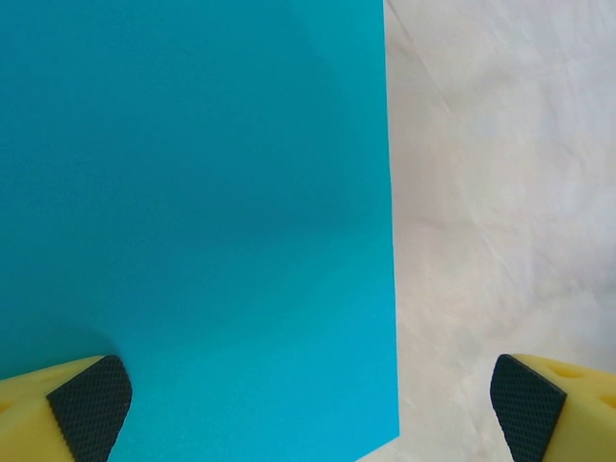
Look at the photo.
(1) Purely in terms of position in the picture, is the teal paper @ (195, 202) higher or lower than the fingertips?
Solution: higher
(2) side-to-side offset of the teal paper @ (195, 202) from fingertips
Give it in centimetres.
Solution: 2.8 cm left
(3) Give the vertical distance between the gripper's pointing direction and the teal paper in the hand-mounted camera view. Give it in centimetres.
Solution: 3.7 cm up
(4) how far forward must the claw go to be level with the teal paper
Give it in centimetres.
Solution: about 2.1 cm
